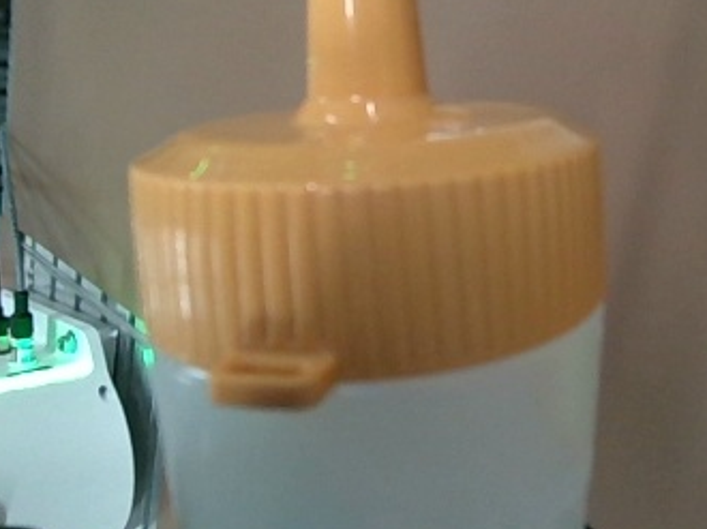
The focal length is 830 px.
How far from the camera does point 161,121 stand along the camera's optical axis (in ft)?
1.801

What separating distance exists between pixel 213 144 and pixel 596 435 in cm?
28.3

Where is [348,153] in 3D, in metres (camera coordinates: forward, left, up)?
(0.082, 0.000, 0.011)

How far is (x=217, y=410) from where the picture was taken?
8.6 cm

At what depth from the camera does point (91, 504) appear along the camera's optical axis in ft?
1.985

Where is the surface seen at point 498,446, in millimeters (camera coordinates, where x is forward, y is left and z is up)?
(89, -15, -19)

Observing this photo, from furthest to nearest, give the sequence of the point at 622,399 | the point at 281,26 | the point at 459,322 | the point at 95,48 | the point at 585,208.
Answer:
1. the point at 95,48
2. the point at 281,26
3. the point at 622,399
4. the point at 585,208
5. the point at 459,322

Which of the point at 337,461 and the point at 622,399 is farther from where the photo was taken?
the point at 622,399

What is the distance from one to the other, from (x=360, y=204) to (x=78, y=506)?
1.896ft

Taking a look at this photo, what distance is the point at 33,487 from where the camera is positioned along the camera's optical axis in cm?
57.9

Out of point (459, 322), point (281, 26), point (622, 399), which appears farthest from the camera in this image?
point (281, 26)

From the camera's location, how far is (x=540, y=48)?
1.079ft

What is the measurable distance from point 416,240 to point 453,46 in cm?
30.5

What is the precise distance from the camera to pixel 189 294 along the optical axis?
8.3cm

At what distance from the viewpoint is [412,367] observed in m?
0.081

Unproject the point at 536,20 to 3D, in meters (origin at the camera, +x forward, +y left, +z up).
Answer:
(0.328, -0.075, 0.100)

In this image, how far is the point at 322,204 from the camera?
0.252 feet

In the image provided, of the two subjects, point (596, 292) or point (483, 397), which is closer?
point (483, 397)

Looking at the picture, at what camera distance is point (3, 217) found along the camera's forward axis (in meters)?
0.736

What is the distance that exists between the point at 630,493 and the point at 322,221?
0.291m

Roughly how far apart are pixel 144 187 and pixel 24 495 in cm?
54.4

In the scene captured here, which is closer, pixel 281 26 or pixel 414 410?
pixel 414 410

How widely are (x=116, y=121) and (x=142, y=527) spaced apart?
286 millimetres
